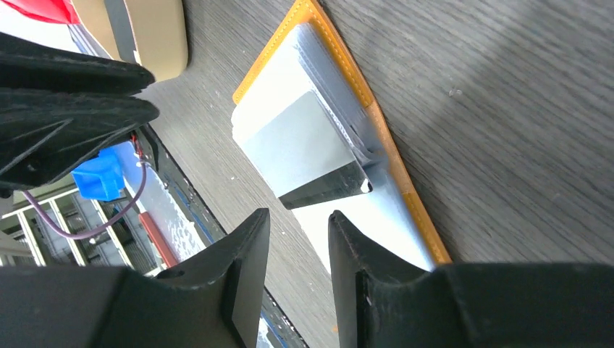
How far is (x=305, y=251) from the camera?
0.829ft

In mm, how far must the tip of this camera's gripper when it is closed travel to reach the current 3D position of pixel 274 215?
121

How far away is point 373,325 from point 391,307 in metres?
0.011

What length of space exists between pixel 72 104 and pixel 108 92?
0.97 inches

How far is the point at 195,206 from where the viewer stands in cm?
45.7

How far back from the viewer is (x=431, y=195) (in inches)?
5.42

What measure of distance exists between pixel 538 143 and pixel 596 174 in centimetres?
1.7

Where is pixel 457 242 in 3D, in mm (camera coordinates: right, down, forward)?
(68, 28, 137)

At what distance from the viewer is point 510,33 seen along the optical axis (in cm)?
9.2

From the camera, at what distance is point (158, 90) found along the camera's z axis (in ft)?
1.223

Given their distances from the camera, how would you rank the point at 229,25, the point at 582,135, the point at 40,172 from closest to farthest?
the point at 582,135 → the point at 40,172 → the point at 229,25

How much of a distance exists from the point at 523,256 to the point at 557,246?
1.3cm

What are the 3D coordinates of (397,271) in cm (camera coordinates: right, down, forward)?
(2.3, 2.3, 7.5)

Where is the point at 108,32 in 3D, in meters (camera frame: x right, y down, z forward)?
(-0.204, -0.152, 0.324)

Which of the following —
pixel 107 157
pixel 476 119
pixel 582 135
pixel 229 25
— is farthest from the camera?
pixel 107 157

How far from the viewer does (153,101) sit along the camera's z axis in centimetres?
40.6

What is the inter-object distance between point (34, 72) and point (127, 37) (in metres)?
0.146

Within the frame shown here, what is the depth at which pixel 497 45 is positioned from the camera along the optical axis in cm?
9.6

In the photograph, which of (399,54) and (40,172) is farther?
(40,172)

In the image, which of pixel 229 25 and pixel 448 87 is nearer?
pixel 448 87

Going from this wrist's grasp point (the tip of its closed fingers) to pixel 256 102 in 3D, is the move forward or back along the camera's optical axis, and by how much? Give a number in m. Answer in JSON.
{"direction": "forward", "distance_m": 0.019}

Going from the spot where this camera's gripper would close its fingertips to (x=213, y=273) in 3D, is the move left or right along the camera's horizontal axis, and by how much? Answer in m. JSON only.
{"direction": "left", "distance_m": 0.018}

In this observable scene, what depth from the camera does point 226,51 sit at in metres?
0.218

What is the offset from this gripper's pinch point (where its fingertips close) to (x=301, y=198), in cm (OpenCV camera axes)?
(0.2, -0.6, 4.0)

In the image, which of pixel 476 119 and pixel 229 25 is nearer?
pixel 476 119

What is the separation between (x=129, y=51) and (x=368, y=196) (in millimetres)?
245

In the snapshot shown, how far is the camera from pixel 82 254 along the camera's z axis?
3690mm
